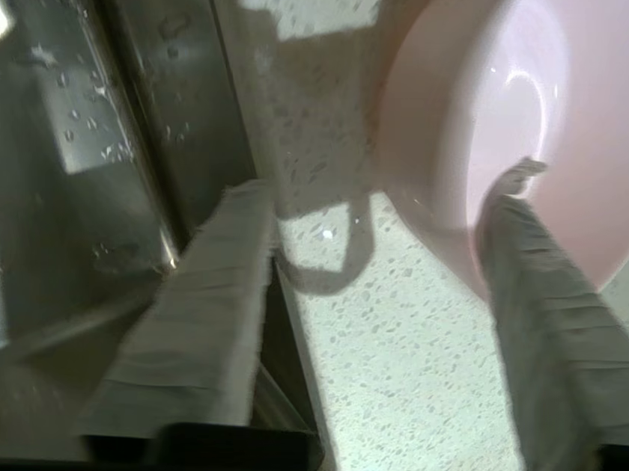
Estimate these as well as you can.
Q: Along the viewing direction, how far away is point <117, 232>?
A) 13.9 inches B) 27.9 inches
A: A
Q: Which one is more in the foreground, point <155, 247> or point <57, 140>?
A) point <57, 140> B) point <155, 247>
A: A
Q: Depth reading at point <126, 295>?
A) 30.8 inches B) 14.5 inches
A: B
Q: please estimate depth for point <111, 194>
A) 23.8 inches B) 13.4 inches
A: B
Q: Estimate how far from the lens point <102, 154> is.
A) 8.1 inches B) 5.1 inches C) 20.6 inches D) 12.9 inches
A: D
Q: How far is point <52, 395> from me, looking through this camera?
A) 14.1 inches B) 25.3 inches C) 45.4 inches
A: A
